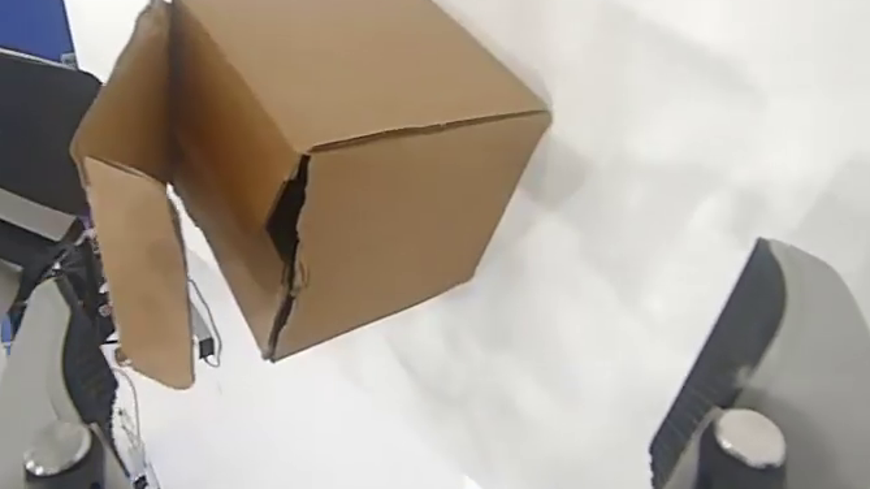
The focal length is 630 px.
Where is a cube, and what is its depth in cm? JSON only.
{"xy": [354, 158], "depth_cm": 14.8}
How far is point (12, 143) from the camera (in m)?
0.166
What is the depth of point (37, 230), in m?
0.184
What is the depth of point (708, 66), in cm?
14.5
